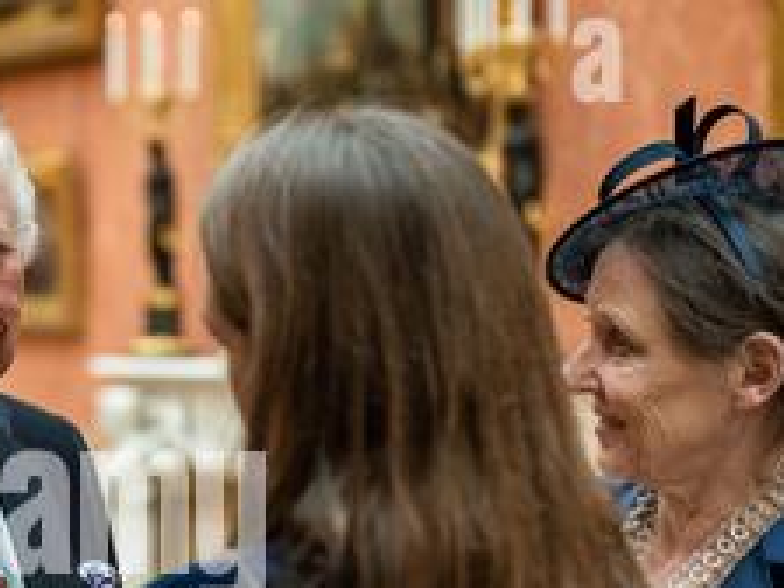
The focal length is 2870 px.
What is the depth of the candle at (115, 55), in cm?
1129.7
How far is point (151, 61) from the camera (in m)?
11.26
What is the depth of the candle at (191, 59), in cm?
1121.1
